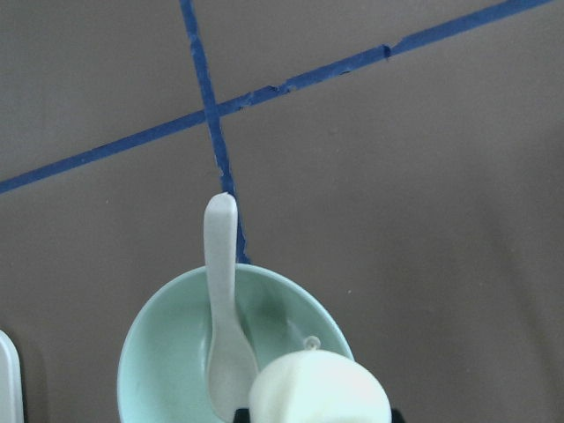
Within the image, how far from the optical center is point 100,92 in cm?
32.5

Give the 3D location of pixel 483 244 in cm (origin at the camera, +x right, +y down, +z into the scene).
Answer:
(11.8, 2.0, 23.9)

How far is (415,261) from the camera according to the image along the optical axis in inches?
9.81

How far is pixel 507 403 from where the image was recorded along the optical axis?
22.9cm

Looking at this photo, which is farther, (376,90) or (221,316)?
(376,90)

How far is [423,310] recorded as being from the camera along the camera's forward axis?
0.805ft

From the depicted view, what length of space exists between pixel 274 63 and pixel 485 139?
0.147m

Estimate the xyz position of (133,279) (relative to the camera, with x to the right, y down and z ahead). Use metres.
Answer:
(-0.111, 0.052, 0.301)

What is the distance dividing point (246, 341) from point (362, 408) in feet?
0.386

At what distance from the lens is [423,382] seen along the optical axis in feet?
0.792

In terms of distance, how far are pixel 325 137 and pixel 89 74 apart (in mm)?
204

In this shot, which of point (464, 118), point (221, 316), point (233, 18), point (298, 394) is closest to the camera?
point (298, 394)

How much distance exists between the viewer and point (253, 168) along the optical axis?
28.3 centimetres

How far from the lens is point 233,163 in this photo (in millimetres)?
288

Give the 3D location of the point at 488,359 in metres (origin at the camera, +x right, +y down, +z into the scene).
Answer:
(0.118, 0.085, 0.233)

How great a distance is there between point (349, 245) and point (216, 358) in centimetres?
11.1

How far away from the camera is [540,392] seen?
225mm

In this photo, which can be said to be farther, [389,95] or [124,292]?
[124,292]

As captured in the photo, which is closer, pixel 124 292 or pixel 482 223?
pixel 482 223

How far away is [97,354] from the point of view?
0.997ft

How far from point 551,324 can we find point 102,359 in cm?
29.7

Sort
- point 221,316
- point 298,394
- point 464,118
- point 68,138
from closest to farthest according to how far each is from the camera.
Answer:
point 298,394, point 221,316, point 464,118, point 68,138

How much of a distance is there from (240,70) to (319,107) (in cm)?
6.6
